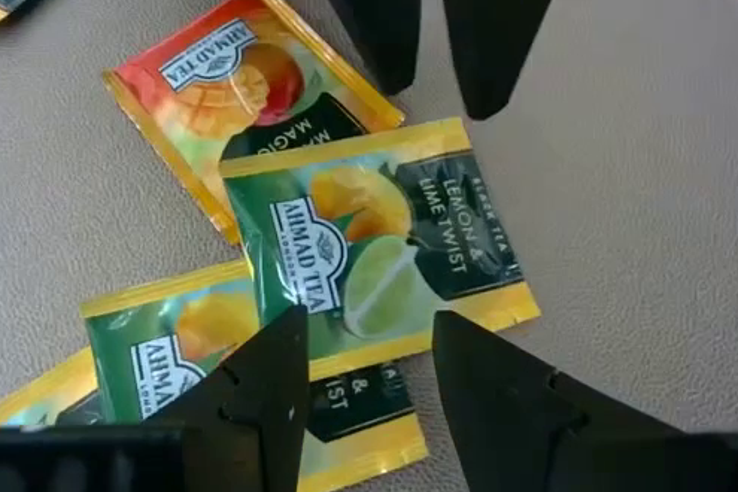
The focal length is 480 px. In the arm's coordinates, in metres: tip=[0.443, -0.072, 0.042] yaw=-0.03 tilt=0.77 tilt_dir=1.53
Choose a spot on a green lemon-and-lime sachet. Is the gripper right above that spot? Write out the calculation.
Green lemon-and-lime sachet: pixel (367, 231)
Spot straight below the gripper: (373, 340)
Error right in the picture ~ -0.001 m
Error up in the picture ~ 0.029 m
Picture right, in the arm's axes = (cos(yaw), sin(yaw)) = (cos(-0.03), sin(-0.03)) = (1.000, -0.030)
Picture up, in the arm's axes = (-sin(yaw), cos(yaw)) = (0.030, 1.000)
Move = error right * picture right + error up * picture up = -0.001 * (1.000, -0.030) + 0.029 * (0.030, 1.000) = (0.000, 0.029) m
New position = tip + move = (0.443, -0.072) + (0.000, 0.029) = (0.443, -0.043) m
Distance to move = sqrt(0.000**2 + 0.029**2) = 0.029 m
Lined up (within 0.02 m)? 0.029 >= 0.02, so no
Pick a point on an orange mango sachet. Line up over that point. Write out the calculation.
Orange mango sachet: pixel (248, 97)
Spot straight below the gripper: (373, 340)
Error right in the picture ~ -0.035 m
Error up in the picture ~ 0.074 m
Picture right, in the arm's axes = (cos(yaw), sin(yaw)) = (cos(-0.03), sin(-0.03)) = (1.000, -0.030)
Picture up, in the arm's axes = (-sin(yaw), cos(yaw)) = (0.030, 1.000)
Move = error right * picture right + error up * picture up = -0.035 * (1.000, -0.030) + 0.074 * (0.030, 1.000) = (-0.033, 0.075) m
New position = tip + move = (0.443, -0.072) + (-0.033, 0.075) = (0.410, 0.003) m
Distance to move = sqrt((-0.033)**2 + 0.075**2) = 0.082 m
Lined up before moving (within 0.02 m)? 0.082 >= 0.02, so no
